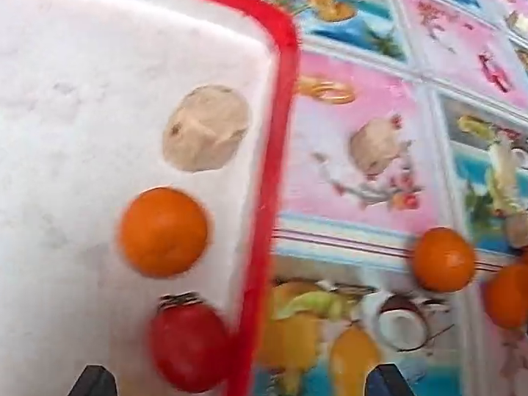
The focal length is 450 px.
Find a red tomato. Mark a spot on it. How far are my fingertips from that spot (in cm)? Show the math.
Where the fingertips would meet: at (239, 371), depth ≈ 13.1 cm
Red tomato: at (186, 333), depth ≈ 15.8 cm
Ahead = object depth − fingertip depth = 15.8 − 13.1 = 2.7 cm
Right of the fingertips ≈ -1.9 cm
Down from the fingertips ≈ -0.6 cm
Straight-line distance = √(ahead² + right² + down²) = √(2.7² + (-1.9)² + (-0.6)²) = 3.4 cm
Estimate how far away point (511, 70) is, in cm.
36.1
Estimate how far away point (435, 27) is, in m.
0.35
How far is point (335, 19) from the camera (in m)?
0.31
